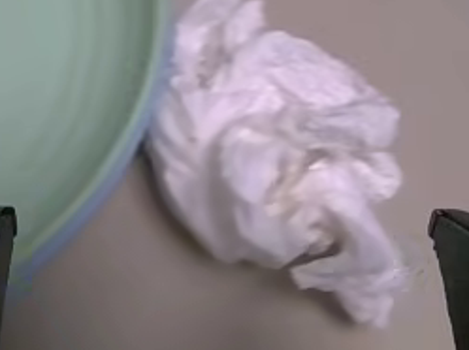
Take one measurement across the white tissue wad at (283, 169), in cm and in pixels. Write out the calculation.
Actual size ≈ 5.7 cm
Opposite edges: (244, 260), (333, 59)
Size in the image = sqrt((333 - 244)^2 + (260 - 59)^2) = 220 px
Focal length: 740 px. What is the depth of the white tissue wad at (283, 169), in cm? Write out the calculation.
Distance = focal length * actual size / size in the image = 740 * 5.7 / 220 = 19.2 cm
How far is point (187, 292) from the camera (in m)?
0.192
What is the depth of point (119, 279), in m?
0.191
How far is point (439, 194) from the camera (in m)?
0.214
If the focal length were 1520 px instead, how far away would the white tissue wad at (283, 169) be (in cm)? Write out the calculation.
Distance = focal length * actual size / size in the image = 1520 * 5.7 / 220 = 39.4 cm
